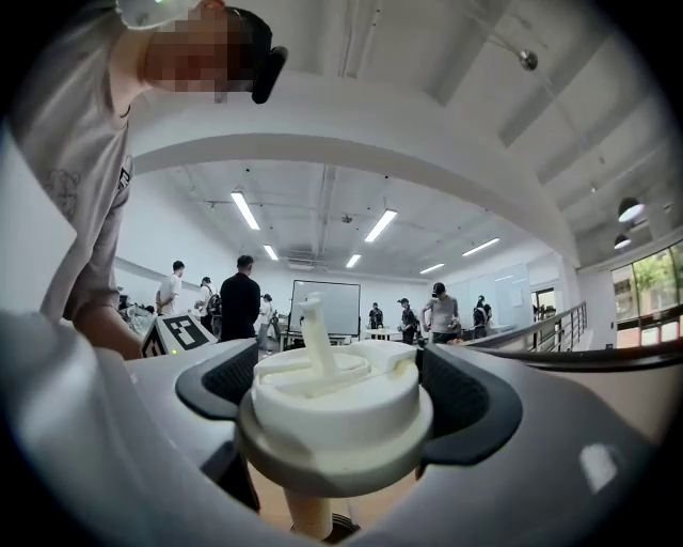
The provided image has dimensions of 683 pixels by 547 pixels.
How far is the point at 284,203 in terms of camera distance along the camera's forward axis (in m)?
3.49

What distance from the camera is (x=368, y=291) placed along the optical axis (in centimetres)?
578.8

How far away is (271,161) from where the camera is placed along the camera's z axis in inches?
93.96

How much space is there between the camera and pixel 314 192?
3107 mm

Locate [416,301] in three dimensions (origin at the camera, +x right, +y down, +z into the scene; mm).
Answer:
(2916, 1271, 5794)

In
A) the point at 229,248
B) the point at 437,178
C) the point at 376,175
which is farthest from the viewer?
the point at 229,248

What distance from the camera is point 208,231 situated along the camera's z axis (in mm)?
3552

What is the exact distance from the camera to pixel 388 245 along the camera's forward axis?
5.42m

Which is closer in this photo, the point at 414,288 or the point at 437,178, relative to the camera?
the point at 437,178

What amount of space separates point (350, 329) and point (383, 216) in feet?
6.78

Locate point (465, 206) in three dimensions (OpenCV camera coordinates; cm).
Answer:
(306.5, -151.5, 323.9)

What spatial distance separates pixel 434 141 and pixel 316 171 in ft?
6.83

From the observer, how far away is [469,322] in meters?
4.45

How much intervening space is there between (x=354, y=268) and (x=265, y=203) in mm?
3762

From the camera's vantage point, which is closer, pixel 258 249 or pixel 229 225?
pixel 229 225

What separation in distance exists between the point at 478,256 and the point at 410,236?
8.286ft

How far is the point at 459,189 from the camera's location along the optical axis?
1090 millimetres
